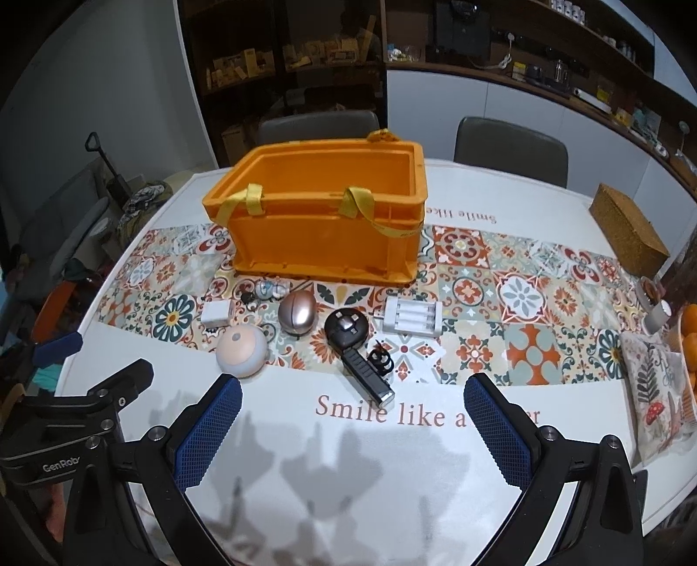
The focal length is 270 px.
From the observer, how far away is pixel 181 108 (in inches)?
42.80

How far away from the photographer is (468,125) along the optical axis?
0.562 metres

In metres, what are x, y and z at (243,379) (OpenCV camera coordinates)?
(-0.139, 0.101, 0.313)

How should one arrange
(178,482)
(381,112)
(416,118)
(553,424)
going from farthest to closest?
(381,112) > (416,118) > (553,424) > (178,482)

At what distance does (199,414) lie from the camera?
0.255 feet

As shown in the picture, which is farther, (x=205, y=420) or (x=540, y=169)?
(x=540, y=169)

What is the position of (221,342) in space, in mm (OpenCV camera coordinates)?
(-167, 55, 312)

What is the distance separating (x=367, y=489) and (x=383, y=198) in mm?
309

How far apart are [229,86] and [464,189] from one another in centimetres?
111.7

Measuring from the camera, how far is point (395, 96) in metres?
0.783

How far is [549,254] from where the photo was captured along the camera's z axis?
0.410 metres

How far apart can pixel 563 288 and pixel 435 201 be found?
30.7cm

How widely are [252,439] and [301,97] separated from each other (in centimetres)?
164.0

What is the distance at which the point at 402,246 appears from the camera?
33.6 centimetres

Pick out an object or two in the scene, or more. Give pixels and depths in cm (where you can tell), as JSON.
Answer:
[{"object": "woven box", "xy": [627, 235]}, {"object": "small black clip", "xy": [380, 359], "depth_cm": 30.3}]

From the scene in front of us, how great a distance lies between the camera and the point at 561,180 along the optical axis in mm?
572

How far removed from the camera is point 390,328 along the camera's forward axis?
0.337 metres

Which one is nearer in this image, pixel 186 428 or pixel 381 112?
pixel 186 428
